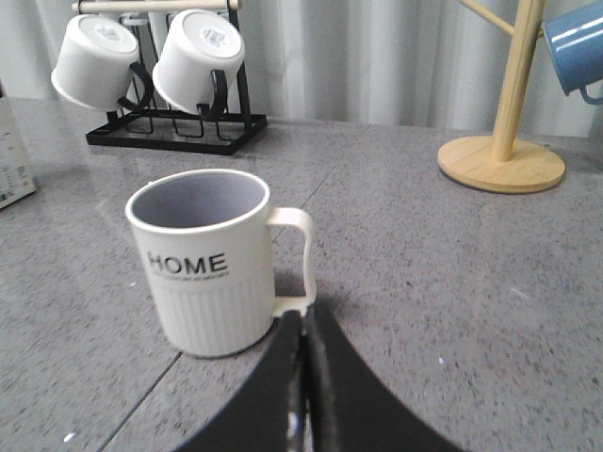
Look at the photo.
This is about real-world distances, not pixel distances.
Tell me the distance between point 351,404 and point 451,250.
Close to 33.1 cm.
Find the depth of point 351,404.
7.2 cm from the camera.
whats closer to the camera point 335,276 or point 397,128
Point 335,276.
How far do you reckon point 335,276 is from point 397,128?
Somewhere around 35.1 cm.
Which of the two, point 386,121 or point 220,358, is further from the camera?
Point 386,121, by depth.
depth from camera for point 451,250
Somewhere near 38.2 cm.
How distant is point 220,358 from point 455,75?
Just about 51.8 cm.
